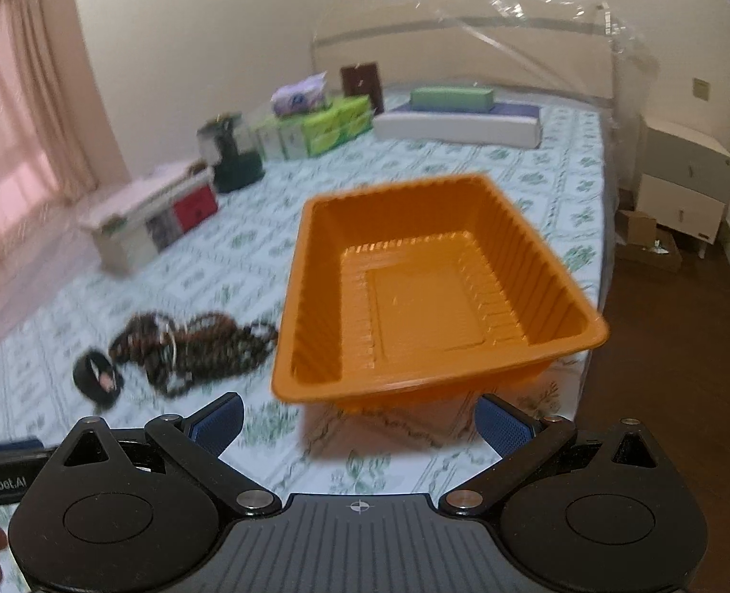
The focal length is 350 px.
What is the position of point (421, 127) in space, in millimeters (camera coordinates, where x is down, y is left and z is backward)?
(-352, -118, -680)

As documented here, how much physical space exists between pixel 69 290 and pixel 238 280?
44.2 centimetres

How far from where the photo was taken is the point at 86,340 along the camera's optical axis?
1.250 feet

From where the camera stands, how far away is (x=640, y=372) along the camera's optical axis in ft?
2.384

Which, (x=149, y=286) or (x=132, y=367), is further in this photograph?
(x=149, y=286)

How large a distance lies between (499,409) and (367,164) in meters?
0.595

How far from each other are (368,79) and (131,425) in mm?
964

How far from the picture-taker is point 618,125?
1.104 m

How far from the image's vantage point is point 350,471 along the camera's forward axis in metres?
0.213

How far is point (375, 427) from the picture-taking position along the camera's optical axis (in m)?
0.236

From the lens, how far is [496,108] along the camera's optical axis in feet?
2.311

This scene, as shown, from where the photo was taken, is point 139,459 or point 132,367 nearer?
point 139,459

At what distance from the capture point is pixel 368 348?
291mm

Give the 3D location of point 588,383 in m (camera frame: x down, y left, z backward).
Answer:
(0.211, -0.560, -0.746)

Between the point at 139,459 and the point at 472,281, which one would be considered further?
the point at 472,281

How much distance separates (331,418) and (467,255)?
223 mm

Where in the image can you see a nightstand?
(684,190)

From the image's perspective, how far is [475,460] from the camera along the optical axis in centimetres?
20.4
